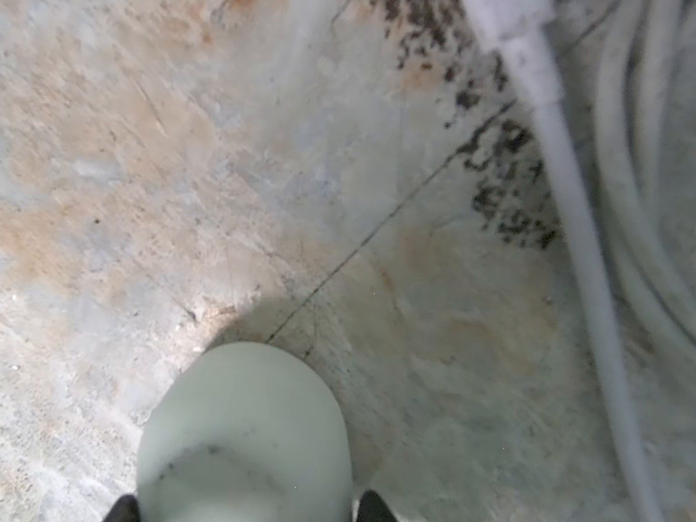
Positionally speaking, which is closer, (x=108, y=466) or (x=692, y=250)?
(x=692, y=250)

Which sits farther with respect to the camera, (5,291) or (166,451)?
(5,291)

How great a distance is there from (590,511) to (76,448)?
0.120 m

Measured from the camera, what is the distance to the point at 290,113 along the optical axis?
0.091m

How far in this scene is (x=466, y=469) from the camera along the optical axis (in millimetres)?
106

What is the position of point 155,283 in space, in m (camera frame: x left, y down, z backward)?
(0.045, 0.005, -0.102)

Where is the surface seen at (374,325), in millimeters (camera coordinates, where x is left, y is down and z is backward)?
(-4, 12, -100)

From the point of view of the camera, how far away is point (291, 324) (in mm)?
101

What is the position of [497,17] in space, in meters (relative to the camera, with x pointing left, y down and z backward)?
(-0.023, -0.037, -0.082)

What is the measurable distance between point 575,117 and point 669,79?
1.3cm

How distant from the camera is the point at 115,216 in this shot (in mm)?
99

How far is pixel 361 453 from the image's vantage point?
0.107 metres

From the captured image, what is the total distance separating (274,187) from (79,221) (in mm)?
49

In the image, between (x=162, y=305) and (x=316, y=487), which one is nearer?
(x=316, y=487)

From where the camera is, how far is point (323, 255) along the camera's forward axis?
0.097 m

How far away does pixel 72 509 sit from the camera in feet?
0.398

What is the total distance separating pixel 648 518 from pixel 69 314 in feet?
0.420

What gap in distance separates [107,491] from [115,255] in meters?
0.064

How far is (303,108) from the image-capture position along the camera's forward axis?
0.091m

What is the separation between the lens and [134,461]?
115 millimetres

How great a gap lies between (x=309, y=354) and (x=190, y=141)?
0.050 metres
